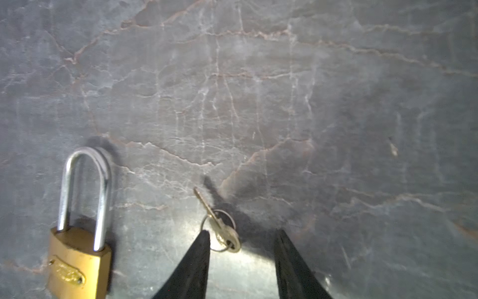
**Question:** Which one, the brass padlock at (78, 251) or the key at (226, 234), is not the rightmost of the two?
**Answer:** the brass padlock

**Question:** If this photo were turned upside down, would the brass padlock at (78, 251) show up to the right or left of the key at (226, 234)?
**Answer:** right

